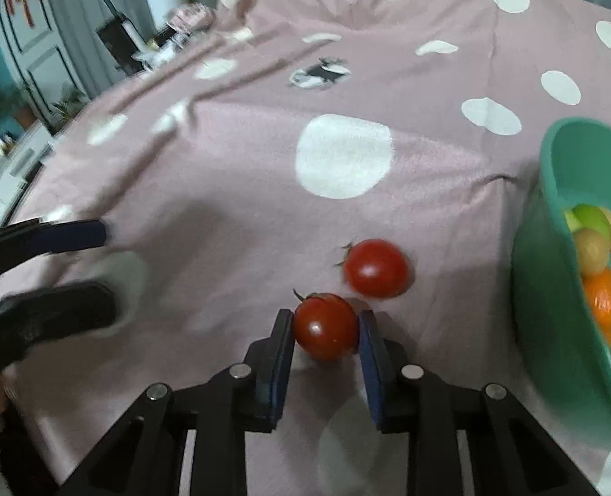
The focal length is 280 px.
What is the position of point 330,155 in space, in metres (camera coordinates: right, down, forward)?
(0.017, -0.064, 0.187)

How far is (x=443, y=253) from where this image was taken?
129 millimetres

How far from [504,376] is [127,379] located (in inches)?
8.01

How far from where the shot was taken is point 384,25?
35.0 cm

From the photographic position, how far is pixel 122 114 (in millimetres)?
334

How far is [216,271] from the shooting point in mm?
163

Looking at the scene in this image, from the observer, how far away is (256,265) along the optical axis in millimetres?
162

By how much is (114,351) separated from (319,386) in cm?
13.3

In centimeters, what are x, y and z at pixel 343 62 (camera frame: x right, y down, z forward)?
(4.4, -24.2, 30.5)

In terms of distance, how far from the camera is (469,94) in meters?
0.234

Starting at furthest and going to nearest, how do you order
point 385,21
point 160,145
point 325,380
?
point 385,21
point 160,145
point 325,380

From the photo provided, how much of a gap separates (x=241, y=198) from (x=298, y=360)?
0.392 feet

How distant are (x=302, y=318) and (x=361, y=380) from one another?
0.041 meters

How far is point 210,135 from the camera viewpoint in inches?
8.97

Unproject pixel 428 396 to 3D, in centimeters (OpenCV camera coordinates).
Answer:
(3.2, 4.0, 6.2)

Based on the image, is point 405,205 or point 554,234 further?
point 405,205

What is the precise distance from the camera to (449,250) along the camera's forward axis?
128mm

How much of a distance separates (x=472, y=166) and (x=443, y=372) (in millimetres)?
121

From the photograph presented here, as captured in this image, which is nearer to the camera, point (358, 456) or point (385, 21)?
point (358, 456)

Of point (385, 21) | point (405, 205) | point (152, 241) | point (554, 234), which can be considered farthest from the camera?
point (385, 21)

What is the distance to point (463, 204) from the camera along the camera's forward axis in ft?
0.461

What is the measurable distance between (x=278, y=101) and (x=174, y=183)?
0.130 meters

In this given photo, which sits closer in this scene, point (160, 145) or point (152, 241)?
point (152, 241)
